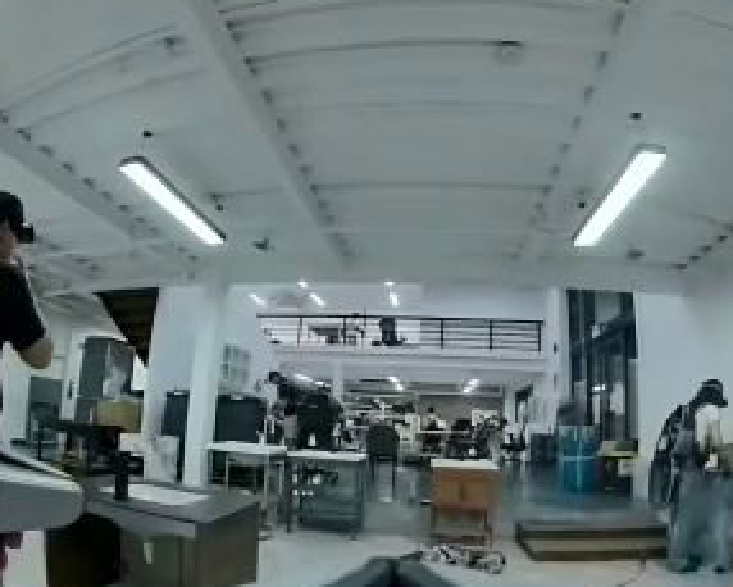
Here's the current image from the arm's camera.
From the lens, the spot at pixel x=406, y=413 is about 5517mm away.
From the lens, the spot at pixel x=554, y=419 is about 5337mm away.
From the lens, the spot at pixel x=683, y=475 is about 2323mm away.
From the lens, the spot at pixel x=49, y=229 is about 3869mm away.
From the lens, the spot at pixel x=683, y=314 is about 3826mm away.
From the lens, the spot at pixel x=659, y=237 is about 3316mm away.
